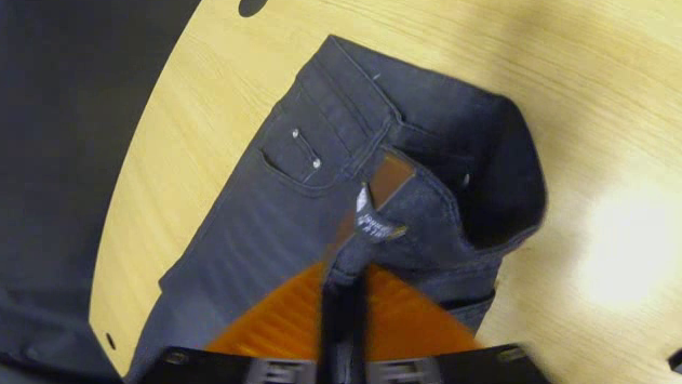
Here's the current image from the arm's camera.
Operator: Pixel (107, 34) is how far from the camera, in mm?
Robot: 324mm, roughly.
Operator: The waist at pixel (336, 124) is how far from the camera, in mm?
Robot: 242mm, roughly.
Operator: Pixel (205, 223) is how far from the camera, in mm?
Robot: 331mm, roughly.
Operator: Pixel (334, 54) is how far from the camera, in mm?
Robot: 250mm, roughly.
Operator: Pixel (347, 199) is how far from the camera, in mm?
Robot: 231mm, roughly.
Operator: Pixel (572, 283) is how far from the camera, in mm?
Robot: 161mm, roughly.
